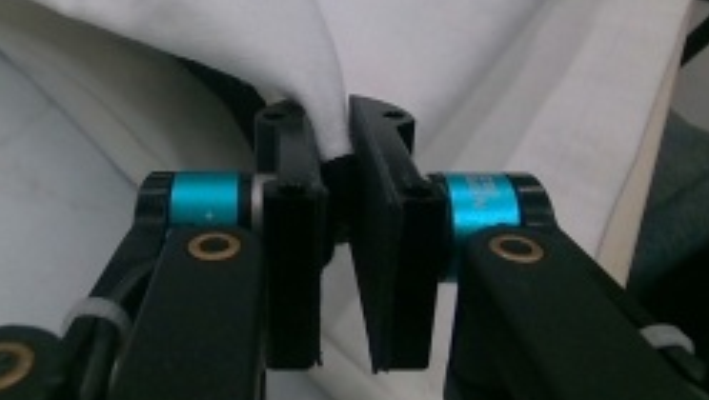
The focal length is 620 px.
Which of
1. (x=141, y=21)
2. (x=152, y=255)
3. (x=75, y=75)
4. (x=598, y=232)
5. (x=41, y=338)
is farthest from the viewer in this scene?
(x=598, y=232)

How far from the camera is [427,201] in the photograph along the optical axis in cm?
8.2

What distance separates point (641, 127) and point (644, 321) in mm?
142

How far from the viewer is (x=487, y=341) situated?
0.236 ft

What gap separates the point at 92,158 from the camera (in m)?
0.146

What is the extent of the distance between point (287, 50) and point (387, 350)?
5.8cm

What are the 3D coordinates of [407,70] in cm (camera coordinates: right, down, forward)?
(1.3, -3.4, 16.4)

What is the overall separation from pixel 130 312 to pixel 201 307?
1.5 centimetres

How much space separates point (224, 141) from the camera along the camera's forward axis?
0.145 meters

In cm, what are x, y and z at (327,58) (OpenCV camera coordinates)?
(-0.6, -2.8, 12.1)

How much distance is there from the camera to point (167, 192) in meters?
0.084

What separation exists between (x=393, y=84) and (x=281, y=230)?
89 millimetres

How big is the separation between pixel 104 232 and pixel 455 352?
89 mm

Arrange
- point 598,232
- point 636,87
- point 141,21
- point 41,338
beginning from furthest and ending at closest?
point 636,87 → point 598,232 → point 141,21 → point 41,338

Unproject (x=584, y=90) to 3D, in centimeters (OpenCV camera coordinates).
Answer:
(7.2, -3.6, 20.6)

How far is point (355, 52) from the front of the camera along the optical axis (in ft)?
0.535

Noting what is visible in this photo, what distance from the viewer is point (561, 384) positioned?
0.058 meters

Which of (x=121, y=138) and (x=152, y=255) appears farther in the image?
(x=121, y=138)

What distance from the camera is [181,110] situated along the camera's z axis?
146mm

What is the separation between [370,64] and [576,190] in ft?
0.219

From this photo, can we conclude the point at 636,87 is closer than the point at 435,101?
No

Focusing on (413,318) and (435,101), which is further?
(435,101)

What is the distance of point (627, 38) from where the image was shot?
0.228 m
